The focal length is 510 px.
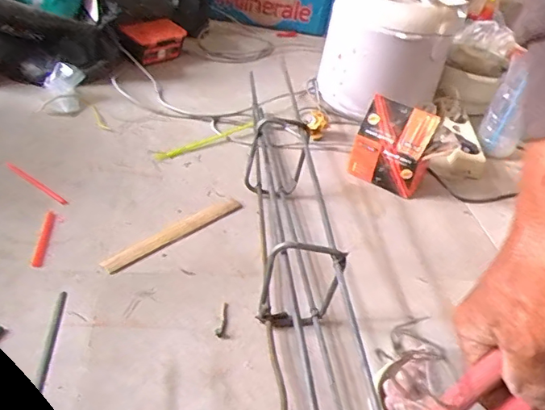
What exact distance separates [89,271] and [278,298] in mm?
246

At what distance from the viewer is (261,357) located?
0.581m

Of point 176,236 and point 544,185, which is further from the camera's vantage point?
point 176,236

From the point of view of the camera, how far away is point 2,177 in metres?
0.772

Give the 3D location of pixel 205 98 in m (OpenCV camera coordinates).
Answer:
(-0.143, -0.228, 1.093)

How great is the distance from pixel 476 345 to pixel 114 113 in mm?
836

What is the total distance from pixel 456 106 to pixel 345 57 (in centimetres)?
27.2

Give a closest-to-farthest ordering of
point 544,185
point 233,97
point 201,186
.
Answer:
point 544,185 → point 201,186 → point 233,97

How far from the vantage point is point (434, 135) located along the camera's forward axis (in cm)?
86.8

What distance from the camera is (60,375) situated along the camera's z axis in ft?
1.716

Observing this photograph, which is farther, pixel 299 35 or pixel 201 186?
pixel 299 35

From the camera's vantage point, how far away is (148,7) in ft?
4.150

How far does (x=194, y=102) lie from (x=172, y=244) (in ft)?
1.468

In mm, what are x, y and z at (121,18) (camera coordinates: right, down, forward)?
(-324, -398, 1087)

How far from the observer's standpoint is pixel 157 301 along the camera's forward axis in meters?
0.631

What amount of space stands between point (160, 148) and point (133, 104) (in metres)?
0.157

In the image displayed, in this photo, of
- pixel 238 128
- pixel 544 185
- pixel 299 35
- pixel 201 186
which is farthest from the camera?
pixel 299 35

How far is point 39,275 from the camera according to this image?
62.5 cm

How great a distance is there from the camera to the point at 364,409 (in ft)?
1.827

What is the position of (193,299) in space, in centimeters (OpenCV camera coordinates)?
(-9.9, 12.0, 64.2)

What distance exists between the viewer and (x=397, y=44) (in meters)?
1.010

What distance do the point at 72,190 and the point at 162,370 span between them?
0.354 metres
